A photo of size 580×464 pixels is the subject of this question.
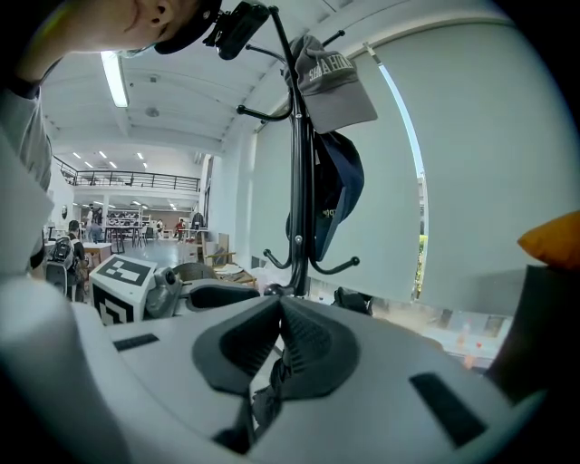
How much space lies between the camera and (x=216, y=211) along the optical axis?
8.183 feet

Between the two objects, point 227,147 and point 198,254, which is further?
point 198,254

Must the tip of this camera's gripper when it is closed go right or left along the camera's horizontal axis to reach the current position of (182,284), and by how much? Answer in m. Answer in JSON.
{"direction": "left", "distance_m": 0.136}

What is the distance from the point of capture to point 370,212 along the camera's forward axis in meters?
0.665

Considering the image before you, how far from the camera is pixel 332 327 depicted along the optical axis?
0.064 m

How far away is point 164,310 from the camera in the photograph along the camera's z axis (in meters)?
0.111

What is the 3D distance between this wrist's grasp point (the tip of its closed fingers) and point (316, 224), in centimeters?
18.0

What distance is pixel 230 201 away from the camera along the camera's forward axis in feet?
6.064

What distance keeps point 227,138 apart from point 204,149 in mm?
477

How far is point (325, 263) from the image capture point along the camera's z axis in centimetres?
88.9

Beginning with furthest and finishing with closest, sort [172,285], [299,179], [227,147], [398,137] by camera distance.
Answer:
1. [227,147]
2. [398,137]
3. [299,179]
4. [172,285]

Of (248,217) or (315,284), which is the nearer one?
(315,284)

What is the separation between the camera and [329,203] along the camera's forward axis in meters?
0.271

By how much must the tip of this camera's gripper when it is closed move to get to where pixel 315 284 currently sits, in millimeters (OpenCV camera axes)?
(276, 376, 974)

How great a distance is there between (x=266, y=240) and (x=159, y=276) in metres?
1.344

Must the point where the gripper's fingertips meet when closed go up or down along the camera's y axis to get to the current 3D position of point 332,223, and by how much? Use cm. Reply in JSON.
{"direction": "up", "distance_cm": 6.7}

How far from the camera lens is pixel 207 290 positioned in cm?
16.6

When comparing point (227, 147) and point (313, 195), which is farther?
point (227, 147)

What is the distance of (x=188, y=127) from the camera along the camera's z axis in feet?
5.740

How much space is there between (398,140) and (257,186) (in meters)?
1.469

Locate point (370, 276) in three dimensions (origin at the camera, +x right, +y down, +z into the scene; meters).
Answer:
(0.473, 0.242, 0.656)

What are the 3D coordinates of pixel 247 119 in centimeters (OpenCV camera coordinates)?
(-49.5, -158.2, 155.8)

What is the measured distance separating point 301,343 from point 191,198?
386.3 cm

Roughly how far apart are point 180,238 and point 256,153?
7.789 feet

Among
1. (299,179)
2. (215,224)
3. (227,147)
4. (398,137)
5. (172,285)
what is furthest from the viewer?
(215,224)

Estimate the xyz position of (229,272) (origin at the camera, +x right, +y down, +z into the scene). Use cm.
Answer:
(-51.5, 38.3, 123.9)

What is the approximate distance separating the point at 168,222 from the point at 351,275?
3.815 metres
